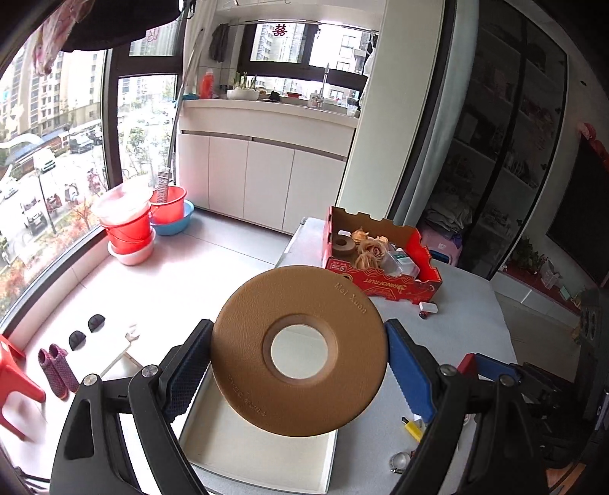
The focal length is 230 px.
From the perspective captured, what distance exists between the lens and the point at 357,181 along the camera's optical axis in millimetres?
1064

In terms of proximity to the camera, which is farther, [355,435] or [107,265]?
[107,265]

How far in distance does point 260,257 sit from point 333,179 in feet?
2.042

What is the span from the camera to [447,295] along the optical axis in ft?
1.913

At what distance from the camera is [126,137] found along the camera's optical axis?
3.328 feet

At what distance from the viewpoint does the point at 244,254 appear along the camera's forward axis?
4.578 feet

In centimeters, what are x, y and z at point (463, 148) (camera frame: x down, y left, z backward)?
(-68.9, -101.6, -105.8)

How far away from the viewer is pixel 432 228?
1114 millimetres

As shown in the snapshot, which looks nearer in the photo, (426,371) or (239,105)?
(426,371)

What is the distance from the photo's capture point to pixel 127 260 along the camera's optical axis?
110.2 cm

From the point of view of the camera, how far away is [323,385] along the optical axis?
91mm

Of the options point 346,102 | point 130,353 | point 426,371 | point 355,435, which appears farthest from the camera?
point 346,102

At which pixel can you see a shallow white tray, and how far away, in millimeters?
(247, 453), 241 millimeters

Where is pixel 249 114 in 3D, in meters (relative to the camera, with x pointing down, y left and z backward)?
(-0.815, 0.274, -1.110)

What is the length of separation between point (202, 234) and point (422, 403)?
1.588 metres

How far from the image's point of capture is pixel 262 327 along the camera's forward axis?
0.102 meters

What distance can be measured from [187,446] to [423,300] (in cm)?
58.7

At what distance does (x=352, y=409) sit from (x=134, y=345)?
1094mm
